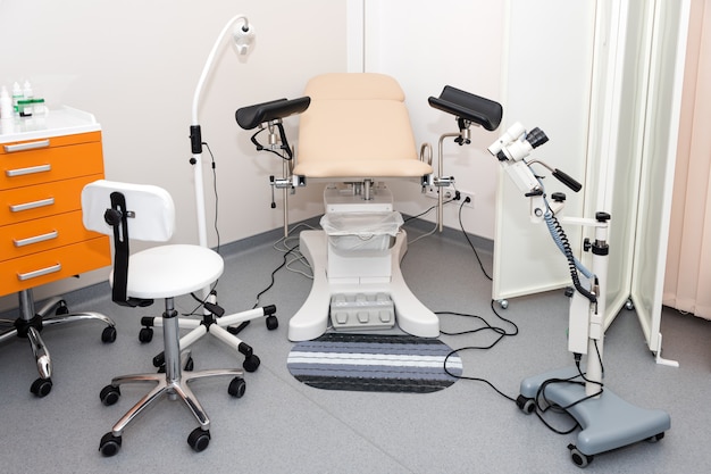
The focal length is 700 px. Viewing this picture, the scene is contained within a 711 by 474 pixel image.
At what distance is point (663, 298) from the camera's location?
3172 mm

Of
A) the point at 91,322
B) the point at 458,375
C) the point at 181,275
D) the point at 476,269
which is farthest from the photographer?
the point at 476,269

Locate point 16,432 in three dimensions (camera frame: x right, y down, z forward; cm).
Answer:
(-111, 64, 229)

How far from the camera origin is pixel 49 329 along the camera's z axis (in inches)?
118

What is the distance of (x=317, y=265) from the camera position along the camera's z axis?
3.38 metres

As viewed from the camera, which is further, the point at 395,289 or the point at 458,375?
the point at 395,289

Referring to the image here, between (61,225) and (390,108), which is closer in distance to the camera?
(61,225)

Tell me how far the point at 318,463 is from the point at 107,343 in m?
1.21

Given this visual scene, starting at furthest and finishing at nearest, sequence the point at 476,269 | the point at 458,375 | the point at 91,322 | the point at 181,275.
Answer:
the point at 476,269
the point at 91,322
the point at 458,375
the point at 181,275

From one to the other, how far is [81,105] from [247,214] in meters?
1.14

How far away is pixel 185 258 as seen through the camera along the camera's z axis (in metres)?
2.34

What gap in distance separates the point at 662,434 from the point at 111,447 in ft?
5.62

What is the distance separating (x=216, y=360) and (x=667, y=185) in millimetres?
1806

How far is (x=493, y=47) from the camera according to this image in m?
3.64

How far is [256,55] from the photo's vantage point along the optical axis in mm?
3756

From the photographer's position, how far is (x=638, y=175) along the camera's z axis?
9.52ft

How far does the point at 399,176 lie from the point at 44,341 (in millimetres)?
1618

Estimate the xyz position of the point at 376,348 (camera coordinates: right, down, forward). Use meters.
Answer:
(0.08, 0.45, 2.83)

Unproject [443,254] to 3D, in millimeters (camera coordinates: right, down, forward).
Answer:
(494, 96, 3941)

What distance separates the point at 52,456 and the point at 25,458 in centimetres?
8

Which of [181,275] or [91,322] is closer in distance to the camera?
[181,275]

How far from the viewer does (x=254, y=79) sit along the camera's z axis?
3781mm

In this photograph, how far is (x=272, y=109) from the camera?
2766 millimetres
